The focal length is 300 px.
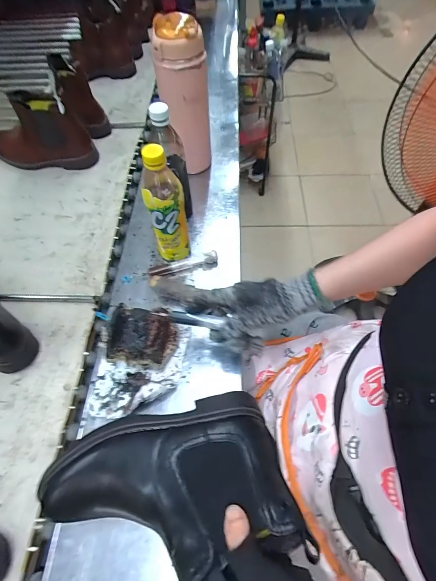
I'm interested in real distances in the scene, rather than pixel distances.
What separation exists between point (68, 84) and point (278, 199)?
1.152 metres

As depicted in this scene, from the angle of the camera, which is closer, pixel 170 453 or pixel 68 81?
pixel 170 453

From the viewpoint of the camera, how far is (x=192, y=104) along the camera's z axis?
0.570m

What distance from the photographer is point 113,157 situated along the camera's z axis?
0.803 meters

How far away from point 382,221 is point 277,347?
1448 millimetres

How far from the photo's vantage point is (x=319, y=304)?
0.385 meters

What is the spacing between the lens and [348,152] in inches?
65.98

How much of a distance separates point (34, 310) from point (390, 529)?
1.966 ft

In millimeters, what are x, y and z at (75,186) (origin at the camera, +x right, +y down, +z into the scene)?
(-343, -249, 722)

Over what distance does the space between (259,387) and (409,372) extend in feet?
1.029

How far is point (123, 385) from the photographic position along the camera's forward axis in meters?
0.455

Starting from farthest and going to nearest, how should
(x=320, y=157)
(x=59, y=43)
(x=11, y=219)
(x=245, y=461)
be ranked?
1. (x=320, y=157)
2. (x=59, y=43)
3. (x=11, y=219)
4. (x=245, y=461)

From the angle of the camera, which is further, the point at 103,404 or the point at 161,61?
the point at 161,61

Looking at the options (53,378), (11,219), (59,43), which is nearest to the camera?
(53,378)

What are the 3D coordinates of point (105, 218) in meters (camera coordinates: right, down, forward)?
(-0.251, -0.161, 0.669)

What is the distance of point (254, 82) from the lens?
3.881ft

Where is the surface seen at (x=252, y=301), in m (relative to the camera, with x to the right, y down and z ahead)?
(0.046, 0.014, 0.403)

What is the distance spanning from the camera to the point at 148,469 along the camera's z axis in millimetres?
322

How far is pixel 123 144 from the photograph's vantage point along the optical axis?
83.1cm

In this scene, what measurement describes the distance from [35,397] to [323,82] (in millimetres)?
2554

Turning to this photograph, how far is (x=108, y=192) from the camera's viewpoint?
711 millimetres

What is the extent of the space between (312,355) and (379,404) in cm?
14.1

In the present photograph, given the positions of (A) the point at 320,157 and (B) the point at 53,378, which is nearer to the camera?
(B) the point at 53,378
